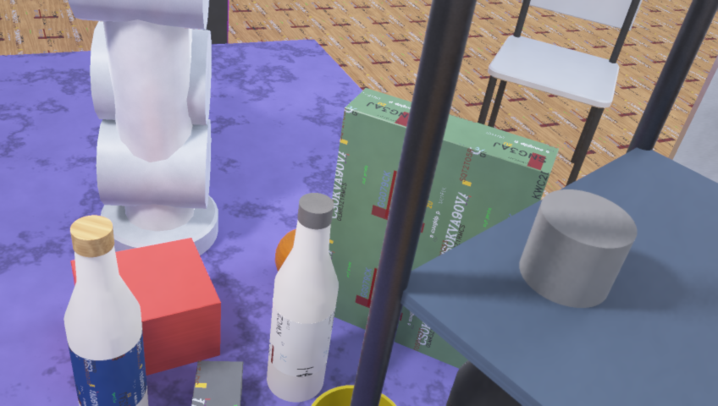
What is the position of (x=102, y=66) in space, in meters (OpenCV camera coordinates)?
(-0.270, -0.144, 0.693)

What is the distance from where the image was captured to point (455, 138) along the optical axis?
0.603 m

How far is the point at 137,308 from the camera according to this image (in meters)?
0.555

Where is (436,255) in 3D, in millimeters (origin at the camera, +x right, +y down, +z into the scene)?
(79, 53, 668)

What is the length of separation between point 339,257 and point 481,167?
0.670ft

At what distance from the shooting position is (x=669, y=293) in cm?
32.3

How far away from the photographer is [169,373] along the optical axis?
0.679 m

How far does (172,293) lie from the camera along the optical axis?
0.660 m

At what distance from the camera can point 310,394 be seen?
2.205ft

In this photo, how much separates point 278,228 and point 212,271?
120 millimetres

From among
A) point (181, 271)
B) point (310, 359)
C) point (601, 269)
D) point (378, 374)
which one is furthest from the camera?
point (181, 271)

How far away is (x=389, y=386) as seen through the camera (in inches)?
27.72

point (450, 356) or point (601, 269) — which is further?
point (450, 356)

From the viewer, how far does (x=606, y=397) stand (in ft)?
0.868

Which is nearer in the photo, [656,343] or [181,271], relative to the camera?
[656,343]

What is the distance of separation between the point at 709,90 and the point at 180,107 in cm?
97.7

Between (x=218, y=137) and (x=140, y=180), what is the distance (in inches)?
12.94
